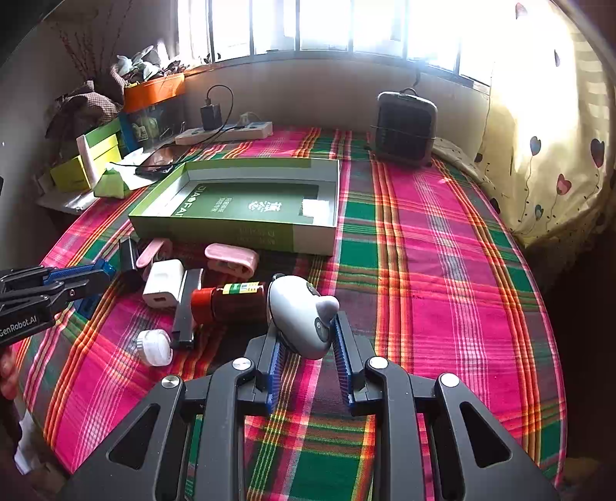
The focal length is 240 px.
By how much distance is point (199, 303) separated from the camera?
154 millimetres

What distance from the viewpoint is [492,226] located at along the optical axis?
26.7cm

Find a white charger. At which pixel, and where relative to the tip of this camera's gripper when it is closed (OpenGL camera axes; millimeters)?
(164, 283), offset (-121, 15, -44)

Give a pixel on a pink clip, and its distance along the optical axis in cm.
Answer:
(231, 259), 19.1 cm

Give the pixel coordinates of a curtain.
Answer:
(549,155)

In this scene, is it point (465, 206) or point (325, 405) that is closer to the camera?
point (325, 405)

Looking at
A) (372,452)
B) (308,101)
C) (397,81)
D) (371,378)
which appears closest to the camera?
(371,378)

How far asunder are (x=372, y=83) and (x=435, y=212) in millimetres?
413

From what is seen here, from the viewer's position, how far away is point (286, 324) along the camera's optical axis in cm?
10.1

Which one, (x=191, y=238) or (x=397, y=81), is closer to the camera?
(x=191, y=238)

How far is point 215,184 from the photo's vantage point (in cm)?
32.3

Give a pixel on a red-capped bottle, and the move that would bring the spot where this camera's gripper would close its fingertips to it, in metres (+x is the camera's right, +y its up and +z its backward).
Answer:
(228, 300), offset (-0.055, 0.008, -0.025)

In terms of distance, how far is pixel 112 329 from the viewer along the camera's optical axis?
158 millimetres

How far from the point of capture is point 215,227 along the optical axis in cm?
21.3

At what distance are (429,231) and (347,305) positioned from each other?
0.484ft

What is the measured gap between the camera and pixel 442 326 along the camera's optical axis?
166 millimetres

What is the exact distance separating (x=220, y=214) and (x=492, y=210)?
416mm

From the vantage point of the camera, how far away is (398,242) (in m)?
0.236

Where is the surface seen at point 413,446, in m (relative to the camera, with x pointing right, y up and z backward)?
(0.026, -0.046, -0.040)

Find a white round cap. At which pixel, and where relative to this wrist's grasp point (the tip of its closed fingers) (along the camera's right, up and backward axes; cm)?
[153, 347], offset (-10.6, -2.4, -0.1)

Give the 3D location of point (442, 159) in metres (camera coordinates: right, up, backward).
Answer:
(0.308, 0.224, -0.437)

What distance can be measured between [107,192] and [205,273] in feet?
1.054

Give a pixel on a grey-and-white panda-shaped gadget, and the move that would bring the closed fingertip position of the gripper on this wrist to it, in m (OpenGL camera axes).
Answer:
(298, 315), offset (-0.005, 0.011, 0.026)
